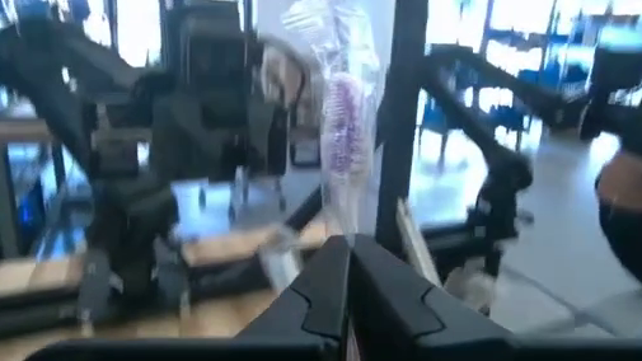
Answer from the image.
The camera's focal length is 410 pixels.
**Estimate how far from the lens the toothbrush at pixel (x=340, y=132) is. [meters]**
around 0.117 meters

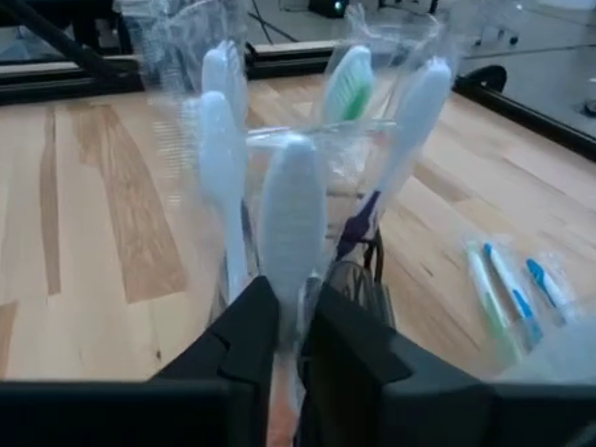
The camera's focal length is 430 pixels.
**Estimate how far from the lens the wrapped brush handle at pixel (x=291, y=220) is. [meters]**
around 0.091 meters

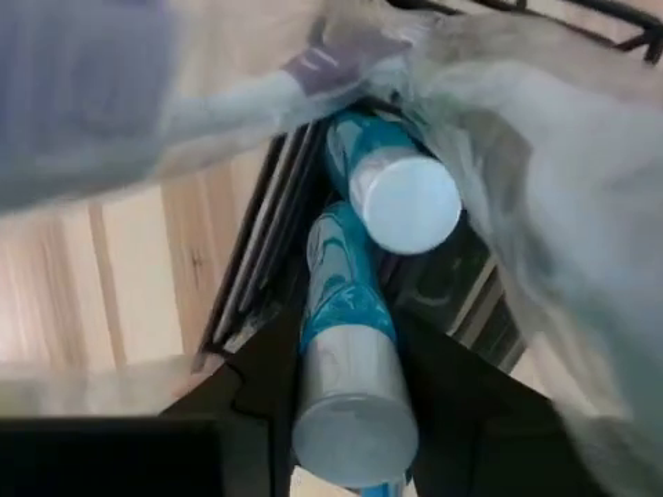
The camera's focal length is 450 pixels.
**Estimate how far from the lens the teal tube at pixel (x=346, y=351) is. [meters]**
around 0.082 meters

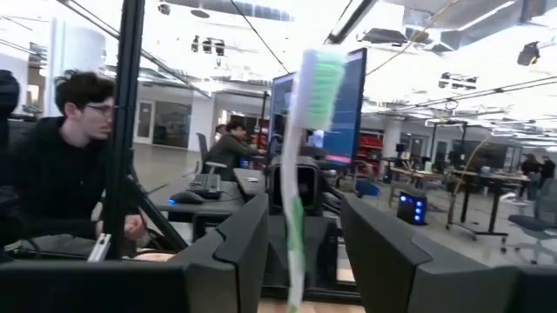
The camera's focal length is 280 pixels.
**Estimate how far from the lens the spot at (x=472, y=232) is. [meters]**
around 4.466 meters

